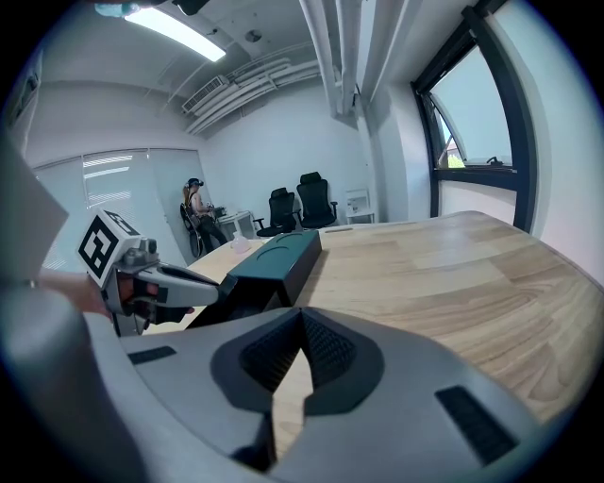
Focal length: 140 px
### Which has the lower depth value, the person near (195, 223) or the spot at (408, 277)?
spot at (408, 277)

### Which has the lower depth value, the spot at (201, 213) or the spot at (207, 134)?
spot at (201, 213)

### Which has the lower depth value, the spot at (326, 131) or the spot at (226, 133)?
spot at (326, 131)

